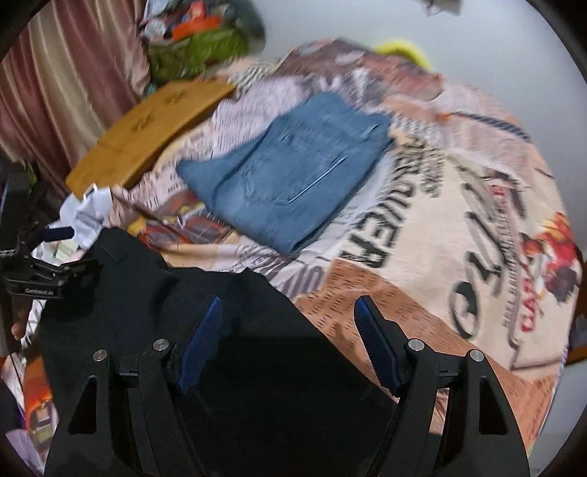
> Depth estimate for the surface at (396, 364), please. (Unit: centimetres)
6.3
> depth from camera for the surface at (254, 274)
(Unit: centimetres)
19.1
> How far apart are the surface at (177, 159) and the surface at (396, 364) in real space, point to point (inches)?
15.3
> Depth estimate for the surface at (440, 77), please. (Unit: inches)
13.5
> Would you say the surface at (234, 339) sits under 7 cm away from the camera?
No.
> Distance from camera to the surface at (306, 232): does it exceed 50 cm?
No.
